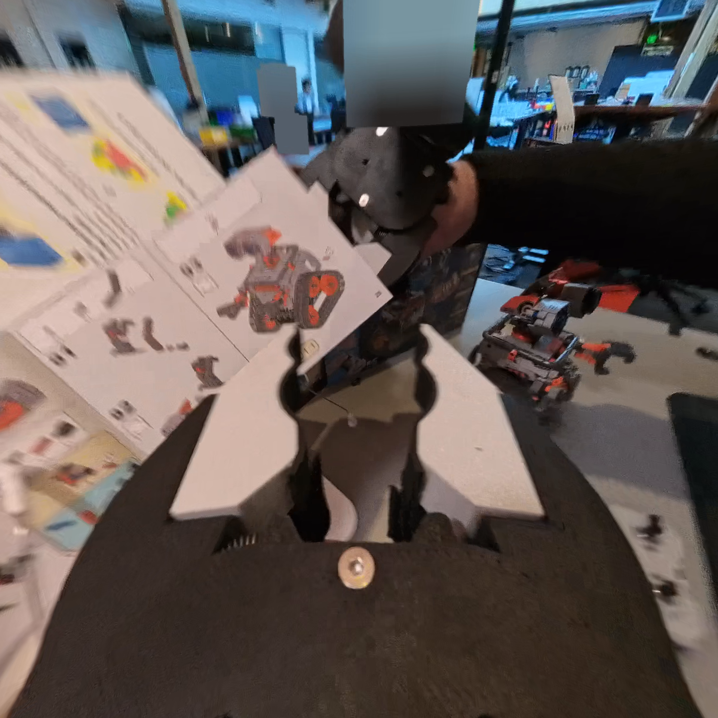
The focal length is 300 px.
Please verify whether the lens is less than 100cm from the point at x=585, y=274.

No.

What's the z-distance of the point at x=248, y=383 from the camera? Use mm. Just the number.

96

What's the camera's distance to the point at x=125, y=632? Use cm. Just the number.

4.3

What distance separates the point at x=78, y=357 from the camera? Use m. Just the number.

0.171

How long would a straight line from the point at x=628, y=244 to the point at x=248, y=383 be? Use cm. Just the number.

30.8

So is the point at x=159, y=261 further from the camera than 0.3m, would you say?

No.

